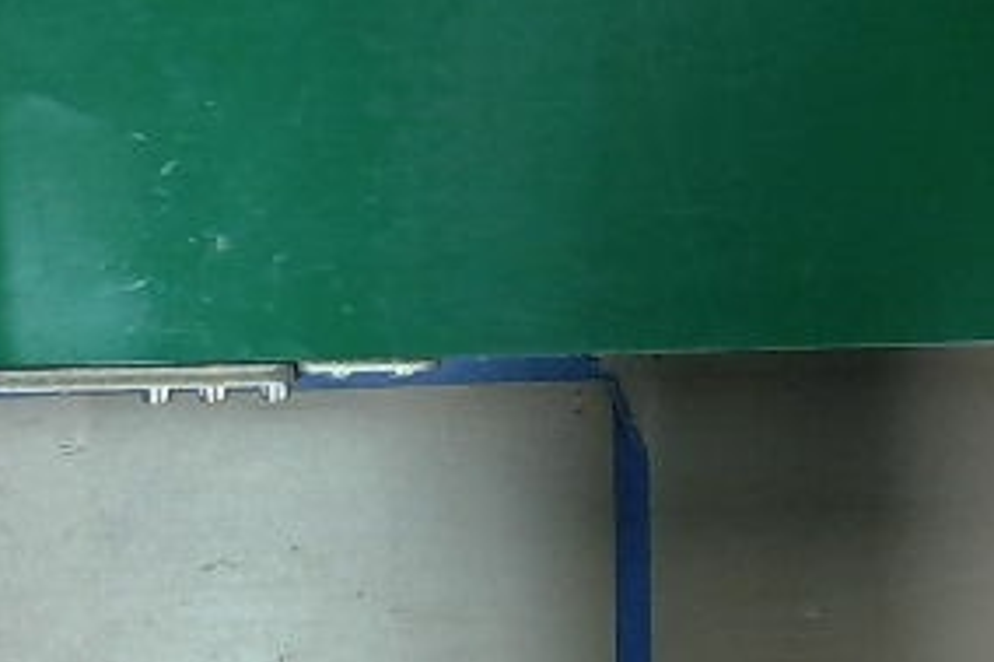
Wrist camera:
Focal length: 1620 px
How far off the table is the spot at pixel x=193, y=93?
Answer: 6.8 centimetres
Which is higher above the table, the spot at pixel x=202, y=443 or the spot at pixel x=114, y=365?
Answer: the spot at pixel x=114, y=365
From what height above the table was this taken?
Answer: 45.3 centimetres
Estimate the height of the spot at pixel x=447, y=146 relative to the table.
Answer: 6.8 centimetres
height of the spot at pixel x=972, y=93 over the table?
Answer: 6.9 centimetres
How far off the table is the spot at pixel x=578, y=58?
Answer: 6.8 centimetres
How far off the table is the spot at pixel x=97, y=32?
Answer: 6.8 centimetres
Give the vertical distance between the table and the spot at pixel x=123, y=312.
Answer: 6.9 centimetres
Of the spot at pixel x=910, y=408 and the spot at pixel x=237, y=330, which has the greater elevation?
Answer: the spot at pixel x=237, y=330
